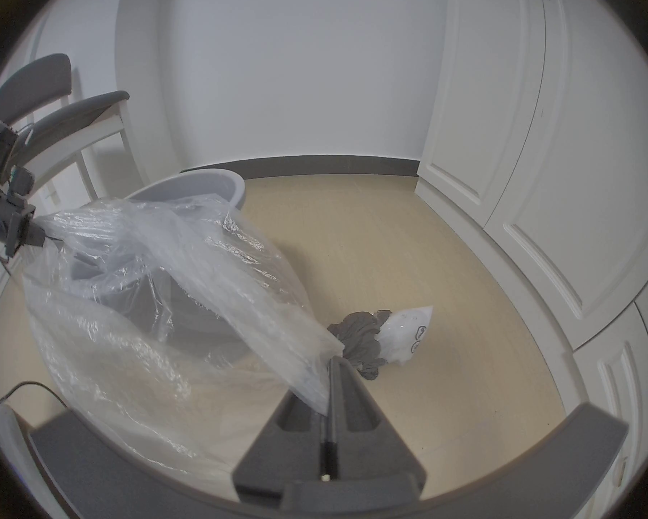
Q1. Estimate how far the spot at pixel (358, 195) lies from the spot at pixel (413, 305) in the physical scene.
A1. Approximately 0.494 m.

Q2. What's the 3D distance the spot at pixel (271, 193) to the spot at pixel (388, 158)?
A2. Approximately 0.599 m.

Q3. Find the distance between the spot at pixel (205, 138) and the spot at pixel (441, 273).
A3. Approximately 1.004 m.

Q4. What is the depth separation between the spot at pixel (404, 405) and the spot at pixel (271, 193), the farther of the two?
A4. Approximately 0.474 m.

